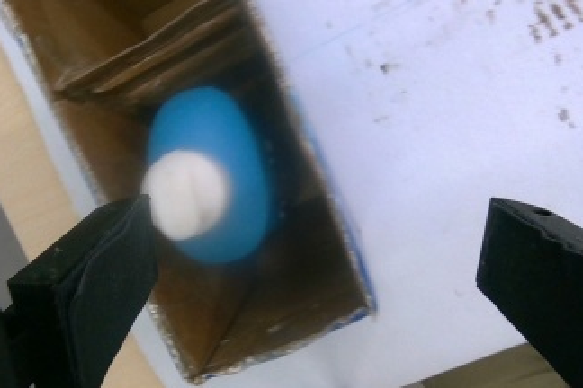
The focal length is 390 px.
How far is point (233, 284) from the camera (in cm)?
27.1
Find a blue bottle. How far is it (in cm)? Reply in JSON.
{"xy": [243, 176], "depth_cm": 16.8}
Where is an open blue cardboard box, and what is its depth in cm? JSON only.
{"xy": [319, 232], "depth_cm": 32.7}
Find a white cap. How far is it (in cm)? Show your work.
Position in the image: (186, 194)
Edges: (175, 152), (199, 235)
Apparent size = sqrt((199 - 175)^2 + (235 - 152)^2) = 86 px
True size ≈ 3.2 cm
Distance = focal length * true size / apparent size = 390 * 3.2 / 86 = 14.5 cm
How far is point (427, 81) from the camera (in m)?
0.32
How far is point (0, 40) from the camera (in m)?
0.38
